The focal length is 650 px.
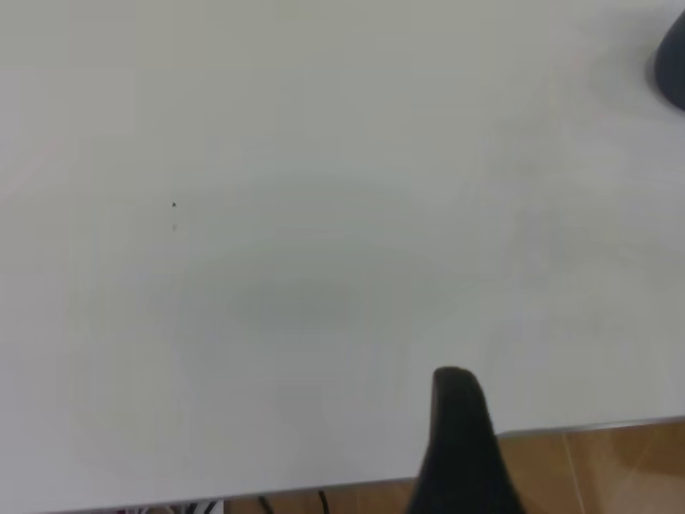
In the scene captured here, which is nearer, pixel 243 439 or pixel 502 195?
pixel 243 439

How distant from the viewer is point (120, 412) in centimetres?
47.3

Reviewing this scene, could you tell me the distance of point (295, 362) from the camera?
0.491 meters

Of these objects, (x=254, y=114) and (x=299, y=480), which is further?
(x=254, y=114)

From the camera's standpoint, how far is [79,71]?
0.601 m

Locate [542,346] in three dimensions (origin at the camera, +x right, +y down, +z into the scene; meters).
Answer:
(0.146, 0.062, 0.501)

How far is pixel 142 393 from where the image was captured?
479mm

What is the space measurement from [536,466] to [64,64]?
98.8cm

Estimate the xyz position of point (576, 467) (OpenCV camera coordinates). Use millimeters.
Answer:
(412, 369, 1203)

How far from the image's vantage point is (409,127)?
0.584 meters

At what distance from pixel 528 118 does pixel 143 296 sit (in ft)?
1.195

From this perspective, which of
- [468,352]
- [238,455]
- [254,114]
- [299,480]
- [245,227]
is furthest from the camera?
[254,114]

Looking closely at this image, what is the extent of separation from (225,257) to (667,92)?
1.392ft

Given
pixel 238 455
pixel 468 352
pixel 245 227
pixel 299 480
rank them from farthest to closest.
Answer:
1. pixel 245 227
2. pixel 468 352
3. pixel 238 455
4. pixel 299 480

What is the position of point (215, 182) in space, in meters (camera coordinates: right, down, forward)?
(-0.113, -0.070, 0.555)

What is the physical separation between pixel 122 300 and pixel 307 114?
0.745ft

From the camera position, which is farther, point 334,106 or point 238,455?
point 334,106

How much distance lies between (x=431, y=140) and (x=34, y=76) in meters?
0.362

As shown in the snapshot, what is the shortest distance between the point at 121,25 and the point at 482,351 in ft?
1.474

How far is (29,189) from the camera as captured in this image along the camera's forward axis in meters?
0.549

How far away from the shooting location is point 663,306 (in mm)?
517

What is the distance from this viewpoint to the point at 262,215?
0.543m

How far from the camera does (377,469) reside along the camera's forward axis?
1.512 feet
